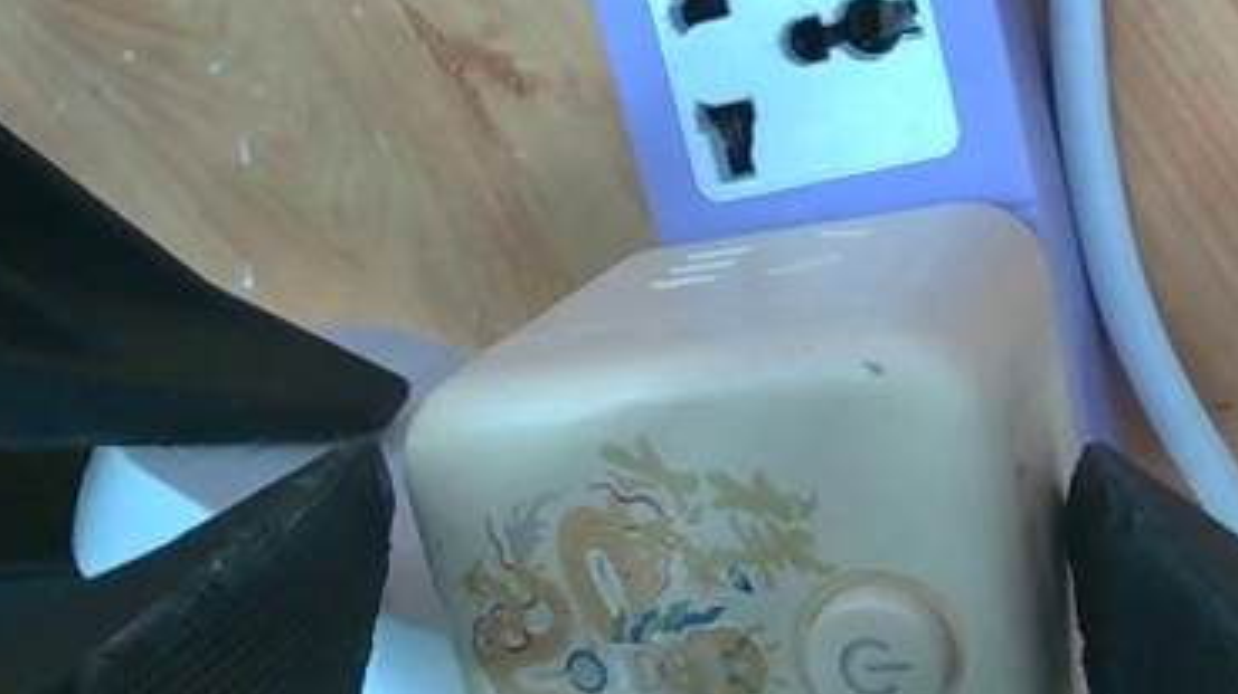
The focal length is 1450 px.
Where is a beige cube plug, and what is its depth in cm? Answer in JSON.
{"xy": [739, 467], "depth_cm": 12.4}
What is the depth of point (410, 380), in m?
0.191
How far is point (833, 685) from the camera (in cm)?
12.5
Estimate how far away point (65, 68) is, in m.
0.238
